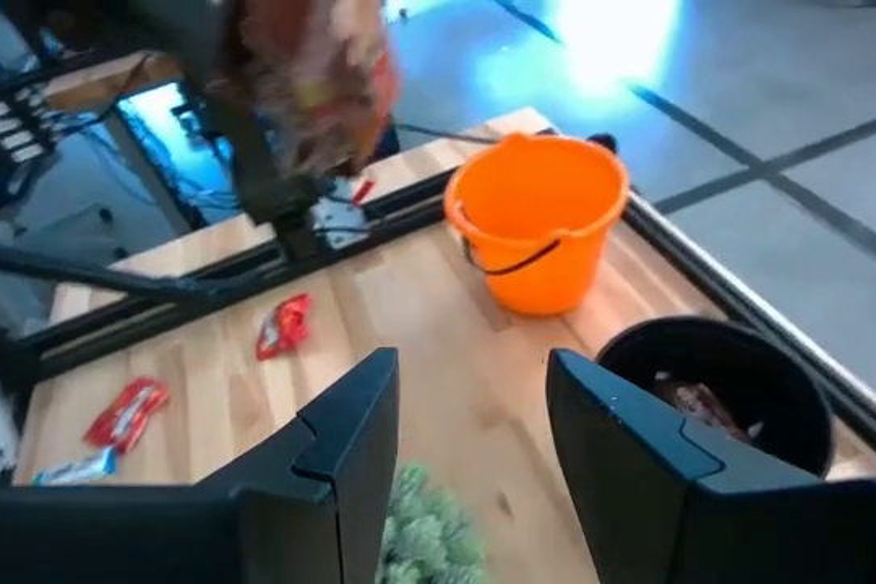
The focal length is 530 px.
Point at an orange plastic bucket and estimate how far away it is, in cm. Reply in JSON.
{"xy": [539, 218], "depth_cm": 59.0}
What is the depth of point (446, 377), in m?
0.526
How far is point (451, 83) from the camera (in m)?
2.816
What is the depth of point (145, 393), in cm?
57.0
